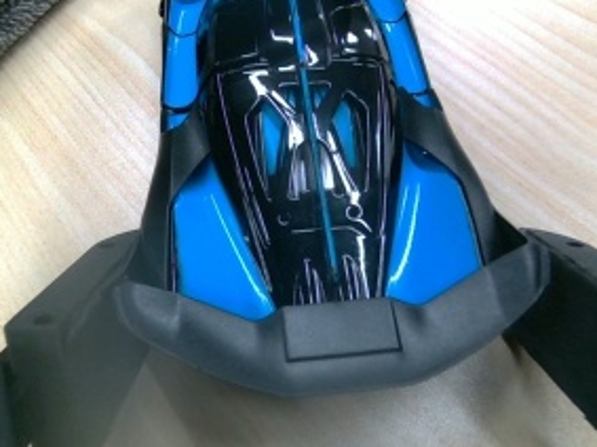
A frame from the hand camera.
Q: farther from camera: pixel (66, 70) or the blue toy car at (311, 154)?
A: Pixel (66, 70)
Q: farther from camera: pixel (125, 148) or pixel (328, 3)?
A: Pixel (125, 148)
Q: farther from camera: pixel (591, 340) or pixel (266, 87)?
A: Pixel (266, 87)
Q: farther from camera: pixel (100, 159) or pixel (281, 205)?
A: Pixel (100, 159)
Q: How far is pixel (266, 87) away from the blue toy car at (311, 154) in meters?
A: Approx. 0.018 m
